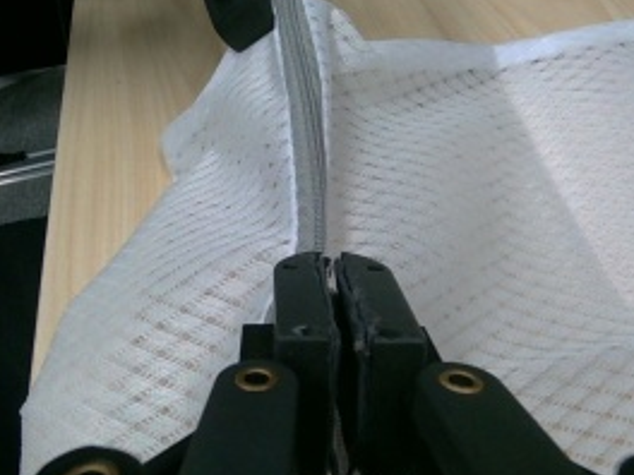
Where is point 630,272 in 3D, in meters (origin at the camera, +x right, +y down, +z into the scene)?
(0.100, 0.011, 0.174)

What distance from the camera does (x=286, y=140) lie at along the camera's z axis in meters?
0.164

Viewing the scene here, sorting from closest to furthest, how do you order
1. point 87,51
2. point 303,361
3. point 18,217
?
point 303,361 → point 87,51 → point 18,217

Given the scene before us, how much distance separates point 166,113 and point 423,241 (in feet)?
0.470

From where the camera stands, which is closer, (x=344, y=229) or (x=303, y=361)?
(x=303, y=361)

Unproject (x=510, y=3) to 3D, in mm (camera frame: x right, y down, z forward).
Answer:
(95, -116, 270)

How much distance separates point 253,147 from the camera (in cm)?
17.2

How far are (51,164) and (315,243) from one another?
1216mm

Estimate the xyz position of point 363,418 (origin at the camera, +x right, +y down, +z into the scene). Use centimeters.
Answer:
(0.7, 2.6, 7.5)

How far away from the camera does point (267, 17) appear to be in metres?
0.181

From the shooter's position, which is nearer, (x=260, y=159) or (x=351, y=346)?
(x=351, y=346)

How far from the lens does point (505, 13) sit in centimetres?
26.6

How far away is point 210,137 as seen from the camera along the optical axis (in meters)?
0.188

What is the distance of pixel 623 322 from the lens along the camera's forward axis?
0.164 metres

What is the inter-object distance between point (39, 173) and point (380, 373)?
1.277m

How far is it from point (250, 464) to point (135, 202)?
0.586 feet

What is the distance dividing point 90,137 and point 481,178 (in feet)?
0.570

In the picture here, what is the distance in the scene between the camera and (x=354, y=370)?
0.259 feet

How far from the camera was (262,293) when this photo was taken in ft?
0.422

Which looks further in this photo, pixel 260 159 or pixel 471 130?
pixel 471 130

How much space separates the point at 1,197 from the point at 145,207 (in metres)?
1.125

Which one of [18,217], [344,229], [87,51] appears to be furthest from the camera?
[18,217]

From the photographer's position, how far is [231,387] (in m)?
0.065
